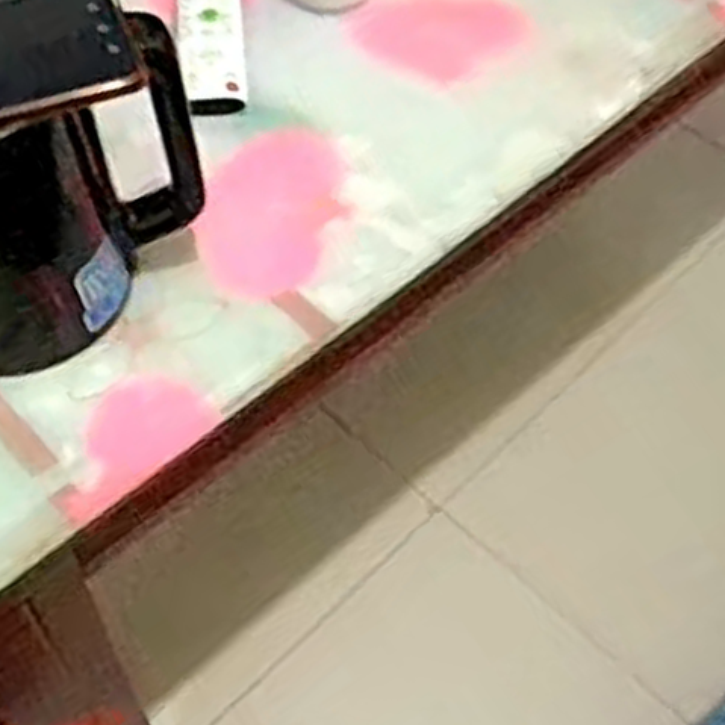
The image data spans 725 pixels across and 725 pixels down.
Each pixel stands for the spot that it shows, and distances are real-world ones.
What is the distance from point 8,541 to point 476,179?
1.147 ft

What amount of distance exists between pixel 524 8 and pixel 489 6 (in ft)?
0.09

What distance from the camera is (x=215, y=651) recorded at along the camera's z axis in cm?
109.1

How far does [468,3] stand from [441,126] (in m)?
0.14

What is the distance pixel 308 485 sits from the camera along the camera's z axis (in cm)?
112.3

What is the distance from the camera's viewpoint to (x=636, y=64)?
0.77 meters

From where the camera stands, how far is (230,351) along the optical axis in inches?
25.32

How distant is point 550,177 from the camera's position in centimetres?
72.4

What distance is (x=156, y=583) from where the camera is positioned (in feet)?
3.51

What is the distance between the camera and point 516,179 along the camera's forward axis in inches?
27.86

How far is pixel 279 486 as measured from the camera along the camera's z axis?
1.12 m

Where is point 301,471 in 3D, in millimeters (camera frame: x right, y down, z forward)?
(-60, 106, 1119)

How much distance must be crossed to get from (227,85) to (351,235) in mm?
138

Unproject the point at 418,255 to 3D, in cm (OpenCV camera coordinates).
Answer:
(3.2, -6.4, 67.3)

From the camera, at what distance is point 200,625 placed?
3.571 ft

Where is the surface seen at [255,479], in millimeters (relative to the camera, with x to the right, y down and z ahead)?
(-105, 112, 1108)
